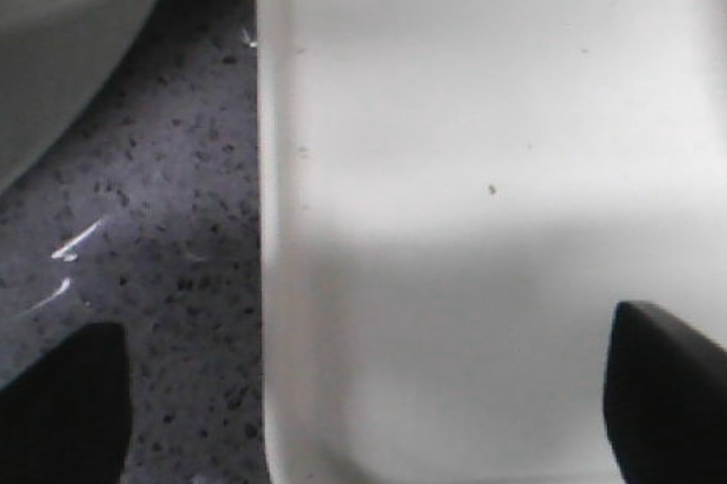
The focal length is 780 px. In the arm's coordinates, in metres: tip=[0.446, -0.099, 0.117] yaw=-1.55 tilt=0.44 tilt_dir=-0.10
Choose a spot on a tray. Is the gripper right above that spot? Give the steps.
Tray: at (527, 128)
Going straight down, the gripper lands at: (345, 319)
Gap right in the picture ~ 0.041 m
Gap up in the picture ~ 0.042 m
Picture right, in the arm's axes = (cos(yaw), sin(yaw)) = (cos(-1.55), sin(-1.55)) = (0.021, -1.000)
Picture up, in the arm's axes = (-sin(yaw), cos(yaw)) = (1.000, 0.021)
Move = gap right * picture right + gap up * picture up = 0.041 * (0.021, -1.000) + 0.042 * (1.000, 0.021) = (0.043, -0.040) m
Target = tip + move = (0.446, -0.099) + (0.043, -0.040) = (0.489, -0.139) m
Length of the move = sqrt(0.043**2 + (-0.040)**2) = 0.059 m
Lined up (within 0.02 m)? 0.059 >= 0.02, so no
